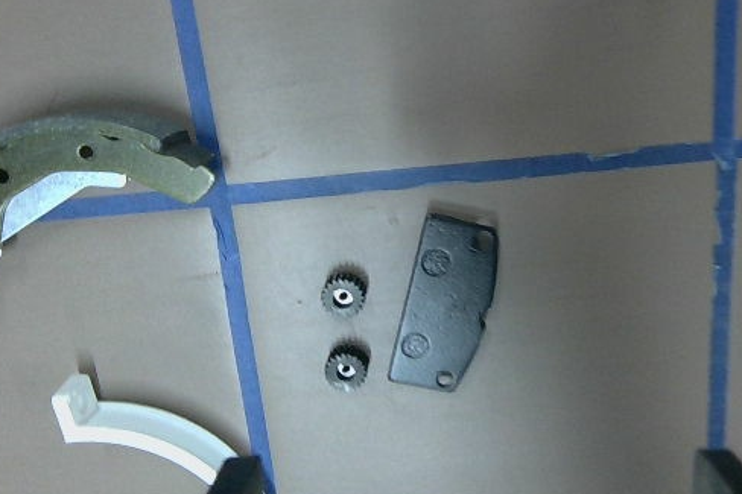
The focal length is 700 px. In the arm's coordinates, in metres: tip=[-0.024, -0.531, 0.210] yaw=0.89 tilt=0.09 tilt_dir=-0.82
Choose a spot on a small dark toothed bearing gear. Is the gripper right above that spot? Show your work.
Small dark toothed bearing gear: at (345, 289)
Spot straight below the gripper: (451, 260)
Offset right in the picture ≈ -0.051 m
Offset up in the picture ≈ -0.015 m
Picture right, in the arm's axes = (cos(yaw), sin(yaw)) = (cos(0.89), sin(0.89)) = (0.629, 0.777)
Picture up, in the arm's axes = (-sin(yaw), cos(yaw)) = (-0.777, 0.629)
Move = offset right × picture right + offset up × picture up = -0.051 × (0.629, 0.777) + (-0.015) × (-0.777, 0.629) = (-0.020, -0.049) m
Target = tip + move = (-0.024, -0.531) + (-0.020, -0.049) = (-0.044, -0.580) m
Length of the move = √((-0.020)² + (-0.049)²) = 0.053 m
Lined up (within 0.02 m)? 0.053 ≥ 0.02, so no
